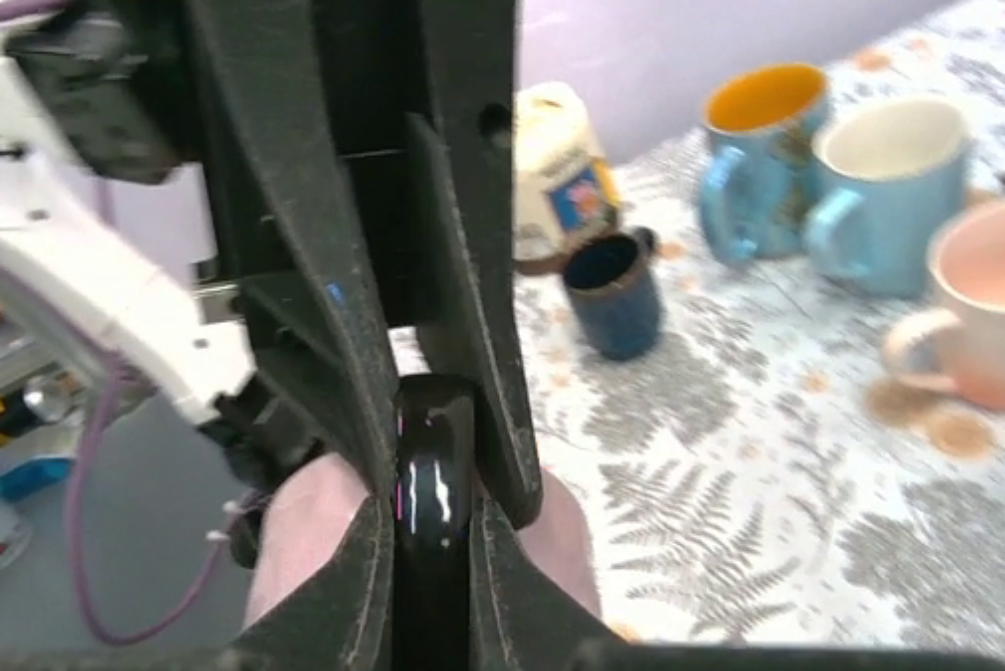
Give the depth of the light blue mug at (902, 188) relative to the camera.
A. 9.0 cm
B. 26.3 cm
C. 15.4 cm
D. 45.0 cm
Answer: D
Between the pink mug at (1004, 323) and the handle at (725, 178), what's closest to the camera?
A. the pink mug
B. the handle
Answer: A
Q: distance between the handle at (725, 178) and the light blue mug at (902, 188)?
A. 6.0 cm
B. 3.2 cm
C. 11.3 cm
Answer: C
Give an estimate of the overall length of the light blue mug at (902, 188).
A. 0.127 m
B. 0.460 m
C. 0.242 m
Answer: A
